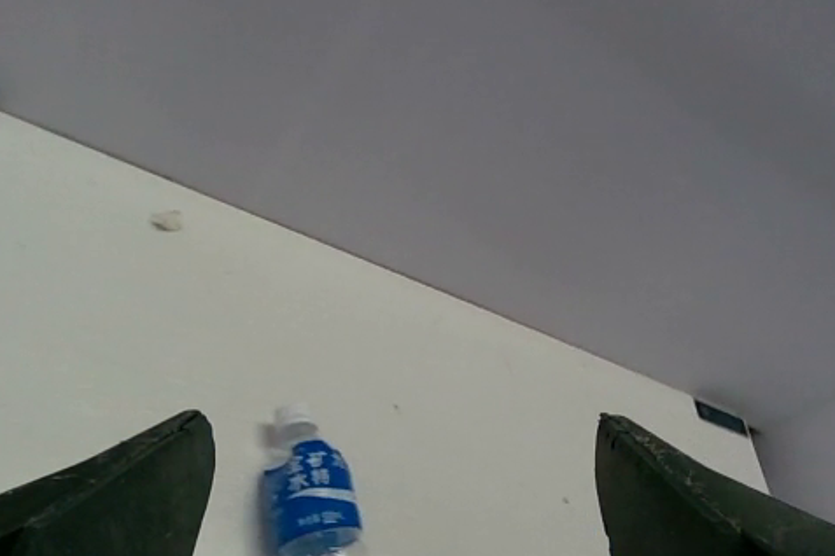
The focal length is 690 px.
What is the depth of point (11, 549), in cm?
7.9
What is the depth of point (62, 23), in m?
0.518
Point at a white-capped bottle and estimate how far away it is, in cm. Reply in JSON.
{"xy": [308, 483], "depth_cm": 48.7}
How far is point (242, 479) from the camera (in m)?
0.525
